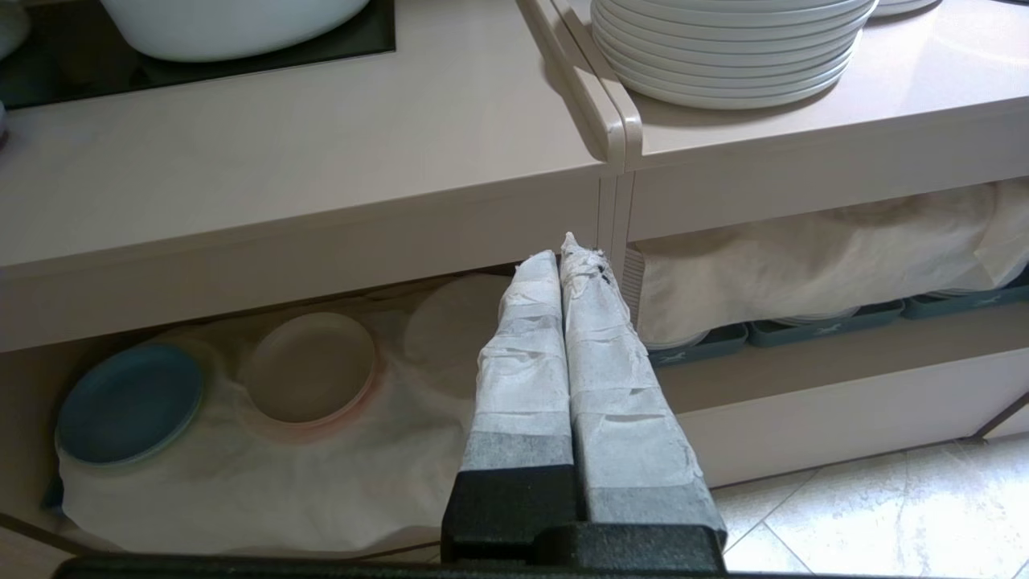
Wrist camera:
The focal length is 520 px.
Operator: Does the beige-pink plate located at [309, 369] measure narrower than 34 centimetres? Answer in JSON.
Robot: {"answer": true}
Operator: Which direction, right or left, would a robot push the beige-pink plate located at [309, 369] to get it to the blue plate located at [129, 401]? Answer in JSON.
Robot: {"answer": "left"}
